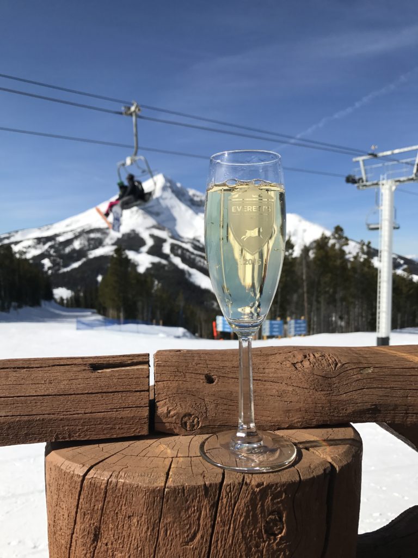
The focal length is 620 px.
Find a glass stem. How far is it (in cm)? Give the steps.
Location: (246, 395)
Opposite edges: (245, 334), (247, 443)
Size in pixels = sqrt((247 - 245)^2 + (443 - 334)^2) = 109 px
True size: about 7.1 cm
Distance = focal length * true size / size in pixels = 620 * 7.1 / 109 = 40.4 cm
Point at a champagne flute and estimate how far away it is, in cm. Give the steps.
Location: (245, 286)
Opposite edges: (245, 150), (247, 471)
Size in pixels = sqrt((247 - 245)^2 + (471 - 150)^2) = 321 px
True size: about 21.2 cm
Distance = focal length * true size / size in pixels = 620 * 21.2 / 321 = 40.9 cm
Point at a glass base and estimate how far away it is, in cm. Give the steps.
Location: (249, 452)
Opposite edges: (201, 450), (295, 455)
Size in pixels = sqrt((295 - 201)^2 + (455 - 450)^2) = 94 px
True size: about 6.2 cm
Distance = focal length * true size / size in pixels = 620 * 6.2 / 94 = 40.9 cm
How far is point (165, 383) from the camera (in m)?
0.45
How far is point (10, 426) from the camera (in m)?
0.41
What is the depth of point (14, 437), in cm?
41.4
